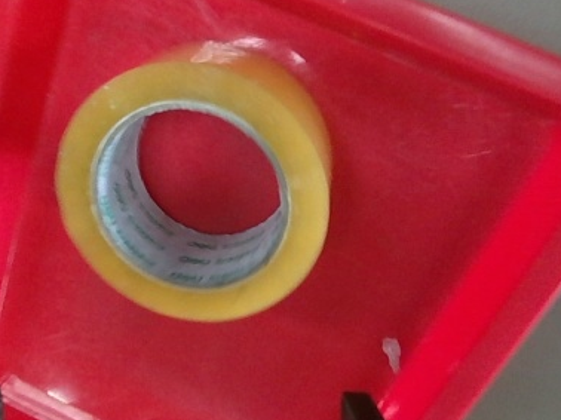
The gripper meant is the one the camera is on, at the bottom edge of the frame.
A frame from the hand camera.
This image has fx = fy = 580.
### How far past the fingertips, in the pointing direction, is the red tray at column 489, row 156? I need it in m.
The red tray at column 489, row 156: 0.09 metres.

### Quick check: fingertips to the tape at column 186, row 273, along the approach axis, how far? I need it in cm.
The tape at column 186, row 273 is 10 centimetres ahead.

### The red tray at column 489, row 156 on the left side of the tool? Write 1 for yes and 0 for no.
0

